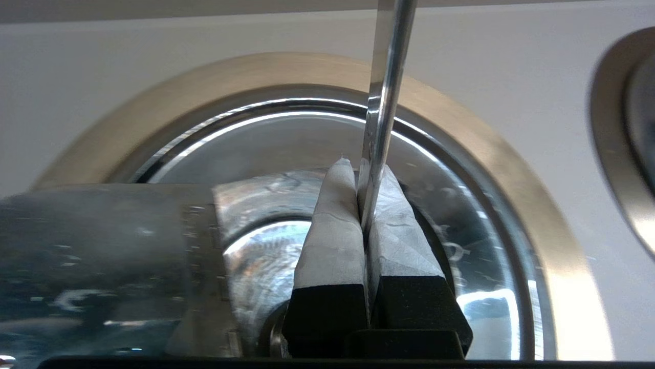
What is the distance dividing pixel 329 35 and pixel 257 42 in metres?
0.06

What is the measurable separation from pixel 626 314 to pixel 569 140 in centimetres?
12.8

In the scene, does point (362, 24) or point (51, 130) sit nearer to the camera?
point (51, 130)

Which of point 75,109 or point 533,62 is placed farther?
point 533,62

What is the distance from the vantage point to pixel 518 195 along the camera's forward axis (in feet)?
0.73

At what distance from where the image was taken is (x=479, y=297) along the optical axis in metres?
0.20

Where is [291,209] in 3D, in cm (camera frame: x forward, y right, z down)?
(19.7, -2.1, 1.2)

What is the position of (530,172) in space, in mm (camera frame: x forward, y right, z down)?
(232, 142, -11)

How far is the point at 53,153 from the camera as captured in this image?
193 millimetres

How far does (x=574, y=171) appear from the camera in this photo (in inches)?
9.67

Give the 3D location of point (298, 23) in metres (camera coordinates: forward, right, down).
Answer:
(0.261, -0.024, -0.131)

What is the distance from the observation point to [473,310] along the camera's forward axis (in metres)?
0.19

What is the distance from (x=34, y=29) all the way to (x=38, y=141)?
0.09m

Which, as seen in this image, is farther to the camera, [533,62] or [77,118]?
[533,62]

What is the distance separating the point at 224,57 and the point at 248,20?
1.58 inches

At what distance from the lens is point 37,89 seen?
0.21 m

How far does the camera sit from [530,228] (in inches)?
8.40

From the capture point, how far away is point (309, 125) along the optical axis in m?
0.23

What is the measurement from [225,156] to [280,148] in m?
0.03

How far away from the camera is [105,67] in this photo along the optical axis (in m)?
0.22

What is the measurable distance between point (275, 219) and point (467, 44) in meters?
0.23
